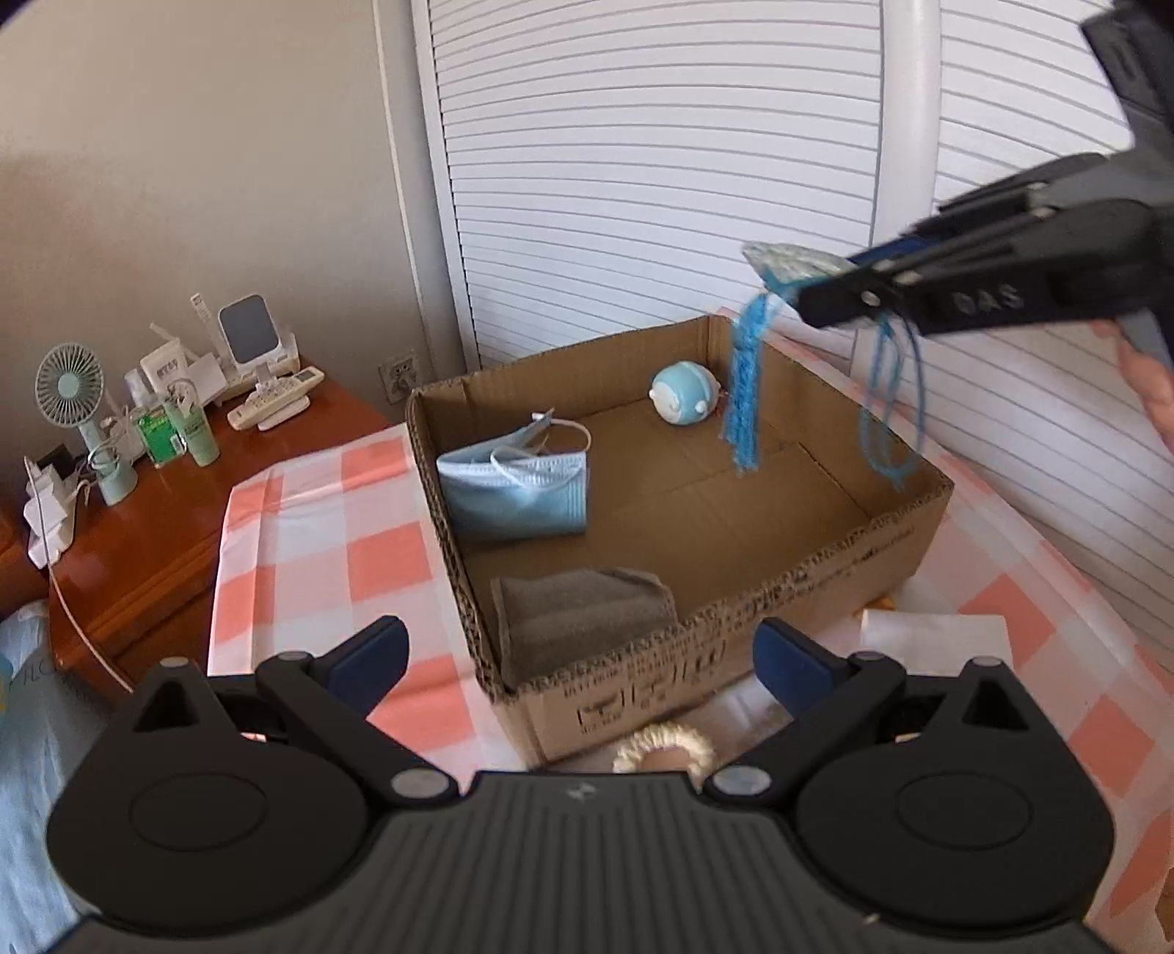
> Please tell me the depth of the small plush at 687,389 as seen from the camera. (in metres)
Roughly 0.379 m from the viewpoint.
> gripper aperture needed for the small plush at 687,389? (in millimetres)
roughly 49 mm
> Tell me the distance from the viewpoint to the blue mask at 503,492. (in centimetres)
About 30.0 cm from the camera.
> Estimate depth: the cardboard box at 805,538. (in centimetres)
Roughly 31.1 cm from the viewpoint.
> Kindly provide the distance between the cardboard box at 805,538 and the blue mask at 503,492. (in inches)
Close to 7.1 in.
